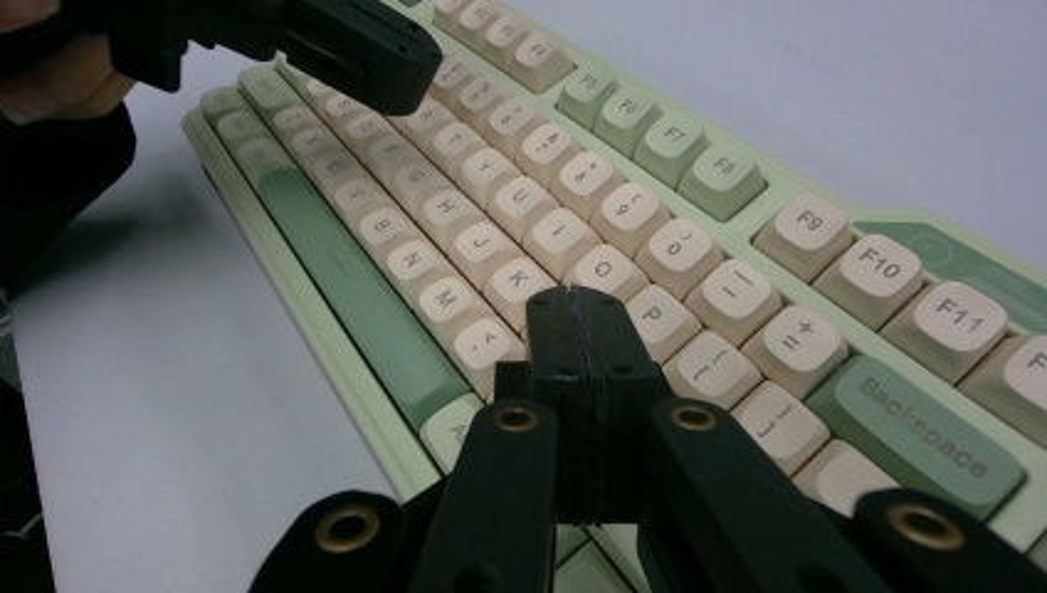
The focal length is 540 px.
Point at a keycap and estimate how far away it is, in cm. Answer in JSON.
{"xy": [937, 453], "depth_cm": 10.7}
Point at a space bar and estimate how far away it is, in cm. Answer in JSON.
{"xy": [421, 376], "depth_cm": 13.8}
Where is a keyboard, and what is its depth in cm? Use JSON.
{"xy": [838, 317], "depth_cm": 13.2}
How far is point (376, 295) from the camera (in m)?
0.157
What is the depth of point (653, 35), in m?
0.244
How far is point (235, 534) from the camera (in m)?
0.150
